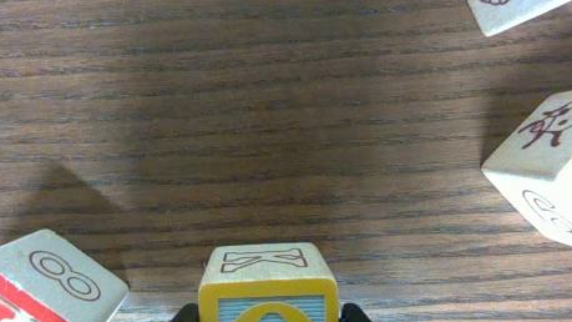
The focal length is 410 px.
Query: I need to know if point (345, 256) is closer than 5 cm to the camera. (yes/no)
Result: no
Query: Depth estimate for point (511, 134), please.
Result: about 12 cm
Query: Work out how far point (511, 134) is from point (440, 211).
Result: about 3 cm
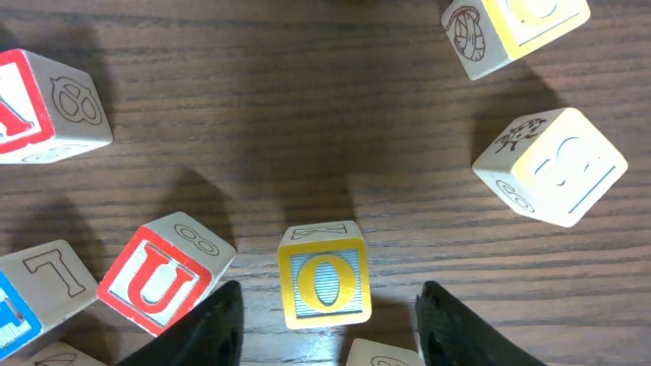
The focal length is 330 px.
Query: I need to know if point (560, 343) is closer than 20 cm to the camera. (yes/no)
Result: yes
Query: Depth estimate for point (164, 105), please.
Result: about 13 cm
Query: Work out how far point (129, 52) is from point (214, 19).
Result: about 4 cm
